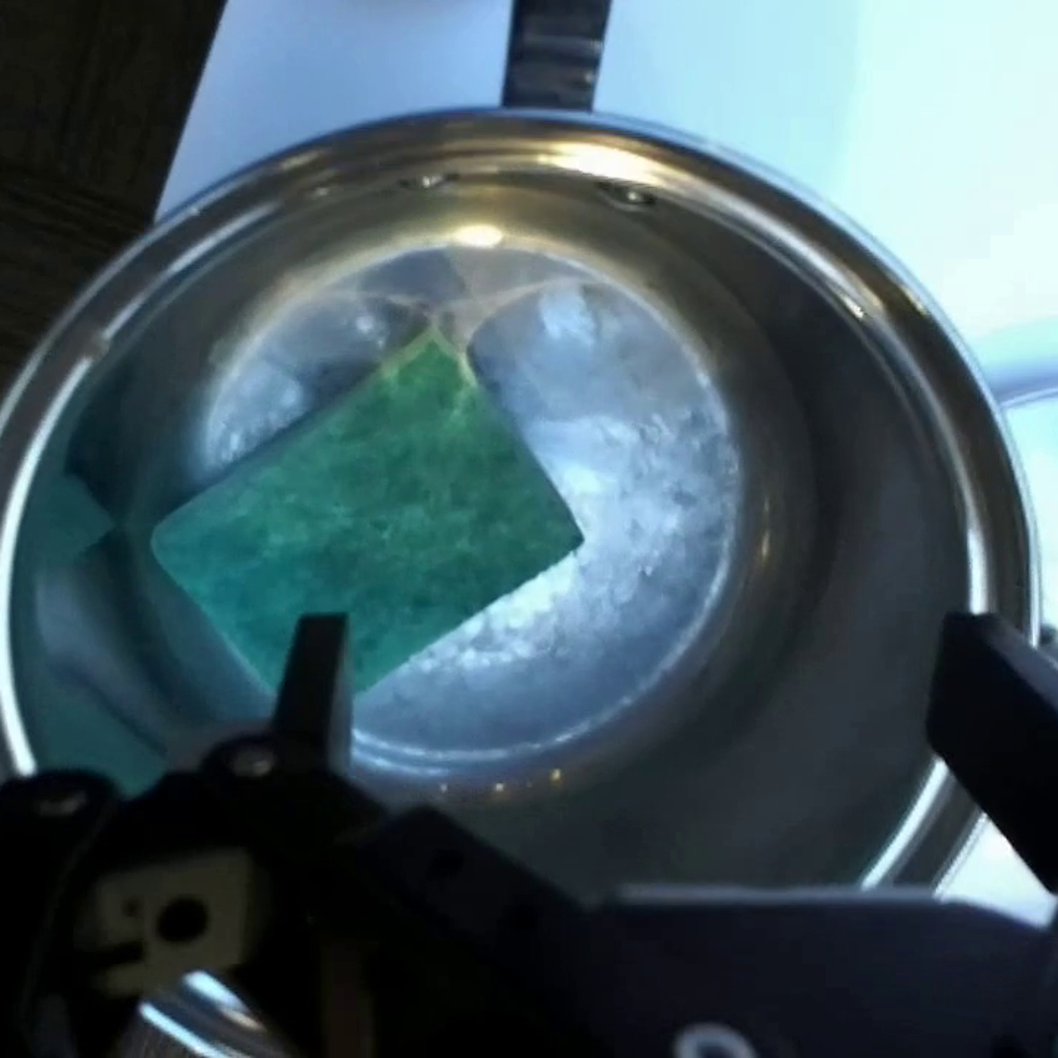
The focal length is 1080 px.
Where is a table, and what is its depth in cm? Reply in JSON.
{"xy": [955, 177], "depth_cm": 25.2}
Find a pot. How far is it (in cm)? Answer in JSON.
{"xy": [853, 472], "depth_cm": 22.4}
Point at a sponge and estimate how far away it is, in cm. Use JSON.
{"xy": [376, 513], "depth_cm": 25.0}
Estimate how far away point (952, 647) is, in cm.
15.3
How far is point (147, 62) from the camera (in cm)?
79.4
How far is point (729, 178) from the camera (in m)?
0.164
